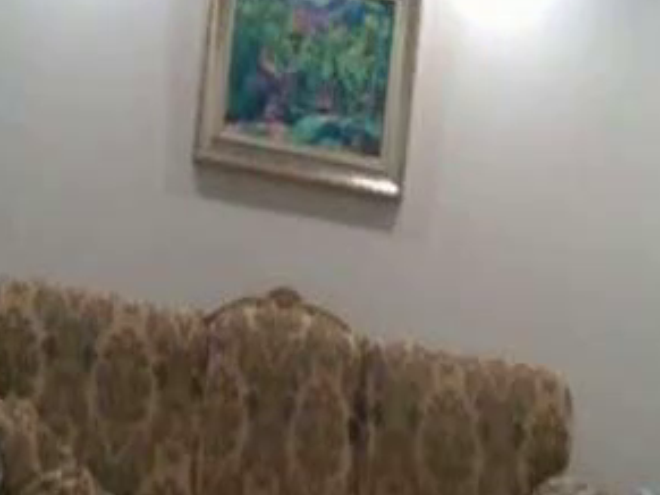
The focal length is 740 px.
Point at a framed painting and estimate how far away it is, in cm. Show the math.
Pixel: (311, 26)
Edges: (207, 51), (414, 74)
Size in pixels = sqrt((414 - 207)^2 + (74 - 51)^2) = 208 px
Actual size: about 79.0 cm
Depth = focal length * actual size / size in pixels = 740 * 79.0 / 208 = 281.1 cm
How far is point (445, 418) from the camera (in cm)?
253.3
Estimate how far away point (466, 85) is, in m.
2.876
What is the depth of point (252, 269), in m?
2.799
